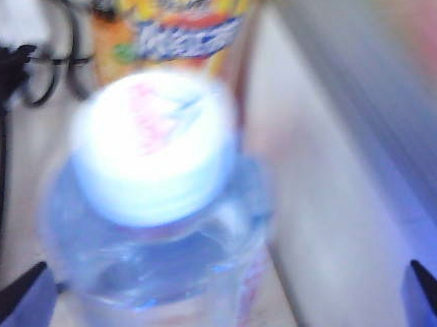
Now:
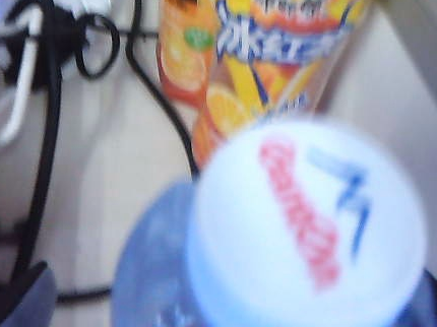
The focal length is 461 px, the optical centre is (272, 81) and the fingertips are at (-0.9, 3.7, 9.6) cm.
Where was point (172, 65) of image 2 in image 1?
[105, 81]
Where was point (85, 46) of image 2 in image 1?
[30, 77]
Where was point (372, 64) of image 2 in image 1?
[271, 53]
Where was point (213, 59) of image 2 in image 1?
[135, 66]
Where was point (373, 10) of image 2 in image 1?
[263, 4]
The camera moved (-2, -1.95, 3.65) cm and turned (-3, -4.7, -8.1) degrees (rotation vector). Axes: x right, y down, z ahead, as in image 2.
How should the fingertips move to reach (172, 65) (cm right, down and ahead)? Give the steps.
Match in image 1: (105, 81)
Lens distortion: small
With the camera's turn undone = (105, 81) rotated by (3, 4.7, 8.1) degrees = (149, 37)
Parallax in y = 37 - 65 = -28 px
Pixels from centre = 37 - 81 = -44 px
Depth = (focal length × move down - pixels from centre × move ahead) / parallax = (461 × (-1.95) - (-44) × 3.65) / (-28) = (-898.95 - (-160.6)) / (-28) = -738.35 / (-28) = 26.4 cm
Right of the camera = (x - centre x) × depth / focal length = (172 - 272) × 26.4 / 461 = -5.7 cm
Down from the camera = (y - centre y) × depth / focal length = (65 - 81) × 26.4 / 461 = -0.9 cm
Offset = (right, down, depth) - fingertips = (-5.7, -0.9, 26.4) - (-0.9, 3.7, 9.6) = (-4.8, -4.6, 16.8) cm
Is that point where the fingertips would close? no
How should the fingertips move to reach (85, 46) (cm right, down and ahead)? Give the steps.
Match in image 1: (30, 77)
Lens distortion: small
With the camera's turn undone = (30, 77) rotated by (3, 4.7, 8.1) degrees = (80, 23)
Parallax in y = 23 - 46 = -23 px
Pixels from centre = 23 - 81 = -58 px
Depth = (focal length × move down - pixels from centre × move ahead) / parallax = (461 × (-1.95) - (-58) × 3.65) / (-23) = (-898.95 - (-211.7)) / (-23) = -687.25 / (-23) = 29.9 cm
Right of the camera = (x - centre x) × depth / focal length = (85 - 272) × 29.9 / 461 = -12.1 cm
Down from the camera = (y - centre y) × depth / focal length = (46 - 81) × 29.9 / 461 = -2.3 cm
Offset = (right, down, depth) - fingertips = (-12.1, -2.3, 29.9) - (-0.9, 3.7, 9.6) = (-11.2, -6.0, 20.3) cm
Is that point where the fingertips would close? no
